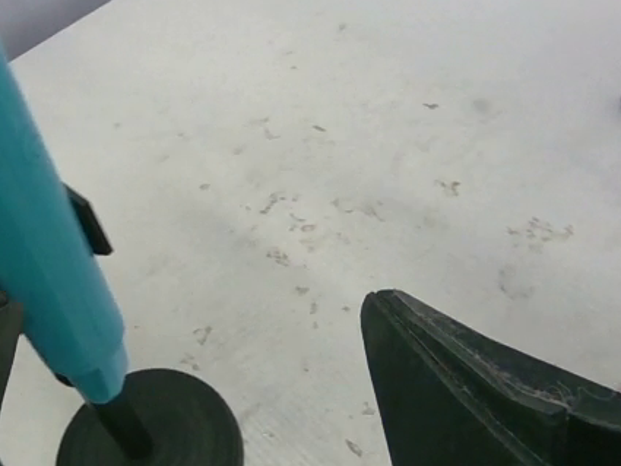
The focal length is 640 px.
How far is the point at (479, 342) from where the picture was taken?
11.2 cm.
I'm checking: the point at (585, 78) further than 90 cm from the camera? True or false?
False.
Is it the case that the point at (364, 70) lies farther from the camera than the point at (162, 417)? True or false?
True.
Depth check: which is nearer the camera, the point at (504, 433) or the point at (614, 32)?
The point at (504, 433).
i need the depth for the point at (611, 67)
54.5 cm.
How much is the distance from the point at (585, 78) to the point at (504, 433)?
51.4 cm.
